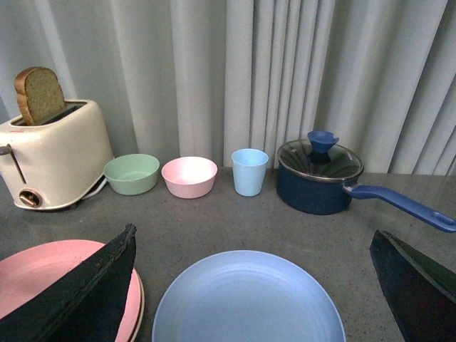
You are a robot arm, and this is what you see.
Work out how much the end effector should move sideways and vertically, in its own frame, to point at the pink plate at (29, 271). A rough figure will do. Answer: It's 29 centimetres left and 25 centimetres down.
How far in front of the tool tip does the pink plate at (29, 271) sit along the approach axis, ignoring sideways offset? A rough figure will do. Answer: 20 centimetres forward.
